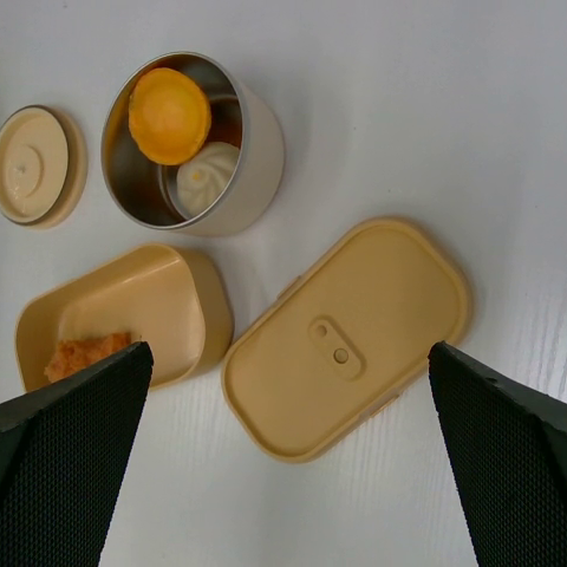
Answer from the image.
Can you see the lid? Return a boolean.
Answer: True
